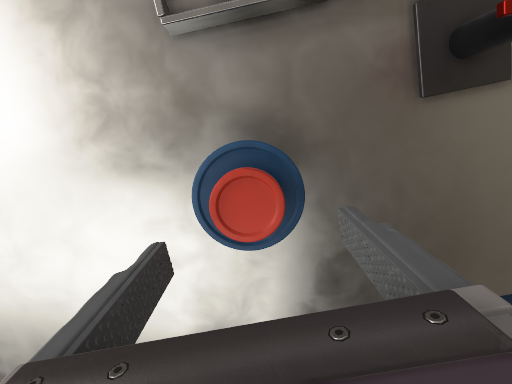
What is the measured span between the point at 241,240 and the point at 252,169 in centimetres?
5.4

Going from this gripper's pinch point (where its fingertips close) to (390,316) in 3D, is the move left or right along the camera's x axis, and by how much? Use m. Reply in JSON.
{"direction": "right", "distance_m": 0.032}

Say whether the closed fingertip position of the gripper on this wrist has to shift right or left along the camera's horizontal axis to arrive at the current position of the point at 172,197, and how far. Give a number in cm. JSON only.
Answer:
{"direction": "left", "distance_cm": 10.4}

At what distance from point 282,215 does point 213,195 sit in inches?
2.08

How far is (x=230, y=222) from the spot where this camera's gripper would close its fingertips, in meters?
0.04

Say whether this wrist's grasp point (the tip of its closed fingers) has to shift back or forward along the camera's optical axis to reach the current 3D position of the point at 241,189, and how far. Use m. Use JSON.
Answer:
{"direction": "forward", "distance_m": 0.025}

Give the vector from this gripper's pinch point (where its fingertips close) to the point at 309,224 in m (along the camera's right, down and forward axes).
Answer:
(0.070, 0.010, 0.183)

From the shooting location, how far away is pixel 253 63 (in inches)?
12.79

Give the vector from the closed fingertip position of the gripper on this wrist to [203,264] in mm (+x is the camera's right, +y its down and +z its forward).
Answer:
(-68, 64, 196)

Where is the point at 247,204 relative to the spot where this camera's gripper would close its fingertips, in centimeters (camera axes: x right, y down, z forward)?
(-0.5, -2.3, 2.7)

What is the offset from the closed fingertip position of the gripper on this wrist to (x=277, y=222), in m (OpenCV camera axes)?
(0.017, -0.009, 0.028)

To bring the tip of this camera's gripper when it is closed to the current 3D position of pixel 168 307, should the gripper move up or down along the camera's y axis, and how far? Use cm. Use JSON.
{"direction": "down", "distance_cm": 12.7}

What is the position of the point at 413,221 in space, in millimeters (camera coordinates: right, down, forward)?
(202, 38, 364)

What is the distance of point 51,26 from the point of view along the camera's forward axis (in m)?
0.32

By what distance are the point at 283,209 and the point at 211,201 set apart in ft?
0.17

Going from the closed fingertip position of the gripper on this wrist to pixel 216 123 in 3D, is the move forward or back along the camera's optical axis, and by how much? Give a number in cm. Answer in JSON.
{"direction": "forward", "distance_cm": 15.6}

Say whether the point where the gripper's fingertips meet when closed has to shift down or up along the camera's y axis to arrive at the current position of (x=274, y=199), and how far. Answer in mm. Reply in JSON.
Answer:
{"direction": "up", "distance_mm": 27}

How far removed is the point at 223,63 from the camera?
325 millimetres

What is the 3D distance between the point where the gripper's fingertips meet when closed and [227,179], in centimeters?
5.0

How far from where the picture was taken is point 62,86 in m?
0.33
